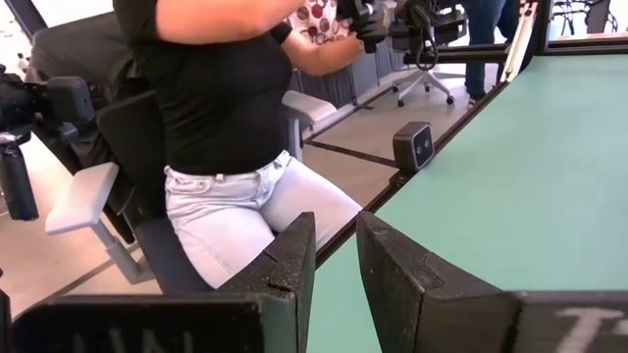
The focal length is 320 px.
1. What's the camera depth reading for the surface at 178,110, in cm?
56.1
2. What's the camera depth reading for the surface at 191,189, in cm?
61.3
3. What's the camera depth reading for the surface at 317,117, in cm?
76.8
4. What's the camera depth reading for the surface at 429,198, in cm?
33.7
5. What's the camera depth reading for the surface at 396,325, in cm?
7.3
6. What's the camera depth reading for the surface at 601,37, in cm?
58.7
